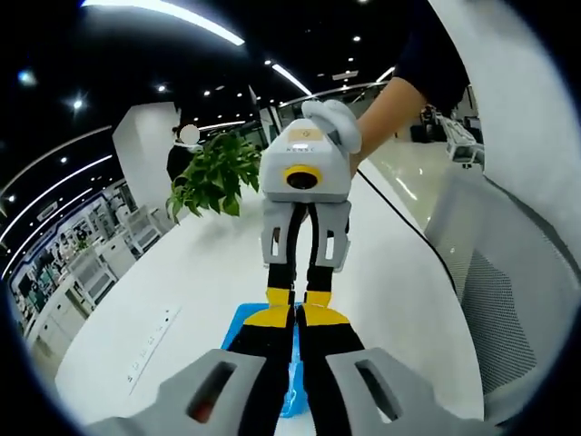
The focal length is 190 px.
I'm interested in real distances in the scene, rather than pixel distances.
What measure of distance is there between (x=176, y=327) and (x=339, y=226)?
1.354ft

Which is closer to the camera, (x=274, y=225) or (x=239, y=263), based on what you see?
(x=274, y=225)

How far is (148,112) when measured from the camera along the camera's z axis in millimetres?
2263

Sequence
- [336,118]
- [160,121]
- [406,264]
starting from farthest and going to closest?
1. [160,121]
2. [406,264]
3. [336,118]

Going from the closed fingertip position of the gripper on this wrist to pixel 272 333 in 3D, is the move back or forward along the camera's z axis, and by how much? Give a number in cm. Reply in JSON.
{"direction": "back", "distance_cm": 4.1}

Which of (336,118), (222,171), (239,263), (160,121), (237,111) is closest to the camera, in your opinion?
(336,118)

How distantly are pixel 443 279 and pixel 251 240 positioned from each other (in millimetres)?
519

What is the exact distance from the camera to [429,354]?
151 millimetres

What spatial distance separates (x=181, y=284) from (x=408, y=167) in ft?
12.118

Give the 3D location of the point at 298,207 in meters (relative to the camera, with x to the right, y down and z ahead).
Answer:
(0.004, -0.010, 0.184)

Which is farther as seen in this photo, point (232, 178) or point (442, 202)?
point (232, 178)

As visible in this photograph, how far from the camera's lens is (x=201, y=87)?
2.969 meters

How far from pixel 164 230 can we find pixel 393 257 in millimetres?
3018

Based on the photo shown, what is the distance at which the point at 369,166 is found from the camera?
2.887 ft

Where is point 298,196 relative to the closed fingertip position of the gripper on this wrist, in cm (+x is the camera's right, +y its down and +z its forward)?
(0.0, -7.7, 5.1)

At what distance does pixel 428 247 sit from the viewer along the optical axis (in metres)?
0.318

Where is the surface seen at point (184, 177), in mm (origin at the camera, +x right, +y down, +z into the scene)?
(-412, -153, 624)

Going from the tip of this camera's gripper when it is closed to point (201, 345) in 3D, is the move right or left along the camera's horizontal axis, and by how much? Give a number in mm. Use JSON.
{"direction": "left", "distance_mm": 176}

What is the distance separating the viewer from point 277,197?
0.172 meters

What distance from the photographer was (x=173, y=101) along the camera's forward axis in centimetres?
288.3

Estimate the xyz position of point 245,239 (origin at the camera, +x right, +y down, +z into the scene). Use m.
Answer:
(-0.157, 0.067, 0.599)

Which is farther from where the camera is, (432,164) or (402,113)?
(432,164)

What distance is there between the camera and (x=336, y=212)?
0.173 m

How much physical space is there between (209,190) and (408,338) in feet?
2.096

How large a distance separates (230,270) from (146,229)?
2.545m

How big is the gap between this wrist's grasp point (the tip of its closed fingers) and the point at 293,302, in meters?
0.045

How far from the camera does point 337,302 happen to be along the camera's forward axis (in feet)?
0.963
